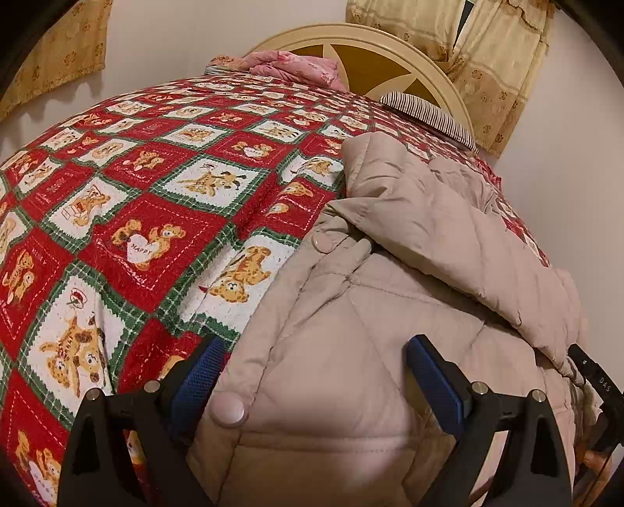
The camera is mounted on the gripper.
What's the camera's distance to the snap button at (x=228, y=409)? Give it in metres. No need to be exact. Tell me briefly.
Looks like 0.07 meters.
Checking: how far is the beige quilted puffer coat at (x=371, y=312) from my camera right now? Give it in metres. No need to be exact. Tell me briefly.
0.11 meters.
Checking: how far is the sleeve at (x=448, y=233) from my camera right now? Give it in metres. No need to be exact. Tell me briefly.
Close to 0.14 meters.
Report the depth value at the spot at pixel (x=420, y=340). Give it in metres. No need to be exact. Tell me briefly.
About 0.10 meters.
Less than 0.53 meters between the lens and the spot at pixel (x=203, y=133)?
Yep
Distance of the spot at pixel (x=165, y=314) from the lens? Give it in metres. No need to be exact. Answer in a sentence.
That's 0.11 meters.
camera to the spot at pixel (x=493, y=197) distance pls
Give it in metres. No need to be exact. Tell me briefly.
0.29 meters.
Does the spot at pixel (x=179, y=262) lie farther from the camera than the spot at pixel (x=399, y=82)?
Nope
